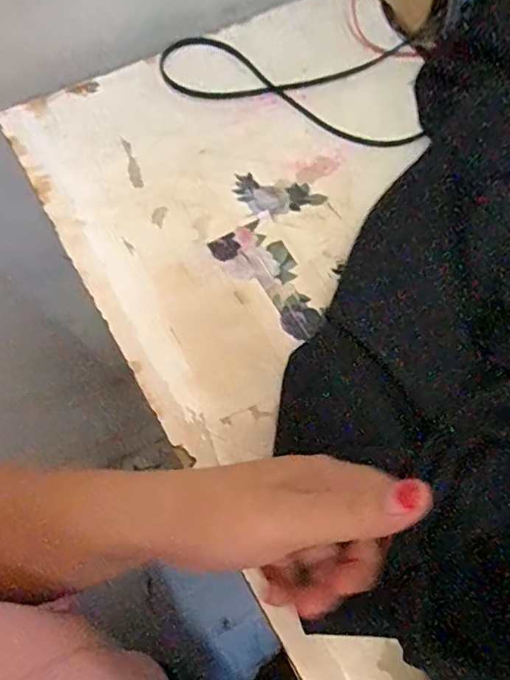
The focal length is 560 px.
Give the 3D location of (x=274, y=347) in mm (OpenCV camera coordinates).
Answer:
(13, 8, 359)

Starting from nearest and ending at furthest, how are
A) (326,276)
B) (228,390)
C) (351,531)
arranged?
(351,531) < (228,390) < (326,276)

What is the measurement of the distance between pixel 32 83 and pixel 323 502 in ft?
1.325

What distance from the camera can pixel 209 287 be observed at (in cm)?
37.6

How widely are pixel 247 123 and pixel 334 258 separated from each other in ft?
0.401

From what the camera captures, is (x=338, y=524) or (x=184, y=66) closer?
(x=338, y=524)

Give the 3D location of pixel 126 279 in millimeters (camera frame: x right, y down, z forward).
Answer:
(-83, -35, 380)

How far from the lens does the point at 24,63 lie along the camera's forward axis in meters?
0.446

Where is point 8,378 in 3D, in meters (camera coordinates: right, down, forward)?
(-0.297, 0.053, 0.684)

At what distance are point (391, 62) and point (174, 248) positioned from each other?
21.7 centimetres

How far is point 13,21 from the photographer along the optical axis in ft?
1.361

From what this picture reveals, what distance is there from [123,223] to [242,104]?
0.126 m

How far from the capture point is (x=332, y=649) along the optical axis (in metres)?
0.275

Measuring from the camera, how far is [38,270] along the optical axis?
609mm

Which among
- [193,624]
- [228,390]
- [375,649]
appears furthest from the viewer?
[193,624]

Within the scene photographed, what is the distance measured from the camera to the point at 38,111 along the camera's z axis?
43.3 centimetres

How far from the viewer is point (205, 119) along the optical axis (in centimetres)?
43.3

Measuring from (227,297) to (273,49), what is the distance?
0.701 ft

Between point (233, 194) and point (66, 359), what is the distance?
0.404 m

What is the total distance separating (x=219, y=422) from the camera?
334mm

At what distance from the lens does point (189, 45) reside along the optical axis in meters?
0.453

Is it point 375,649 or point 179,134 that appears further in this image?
point 179,134

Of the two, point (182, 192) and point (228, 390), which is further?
point (182, 192)
